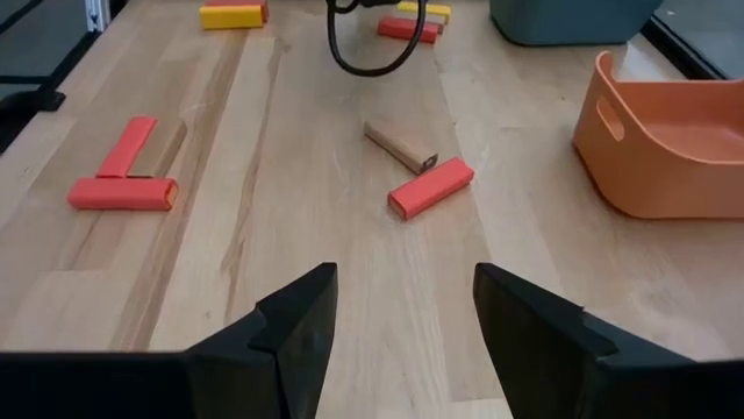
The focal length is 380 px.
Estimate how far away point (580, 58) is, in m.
0.468
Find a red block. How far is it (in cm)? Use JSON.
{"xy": [393, 27], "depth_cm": 47.8}
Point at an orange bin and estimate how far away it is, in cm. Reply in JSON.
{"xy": [682, 162], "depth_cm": 24.3}
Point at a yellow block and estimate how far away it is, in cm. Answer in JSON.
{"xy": [221, 16], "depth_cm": 47.2}
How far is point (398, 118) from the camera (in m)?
0.381
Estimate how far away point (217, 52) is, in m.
0.448
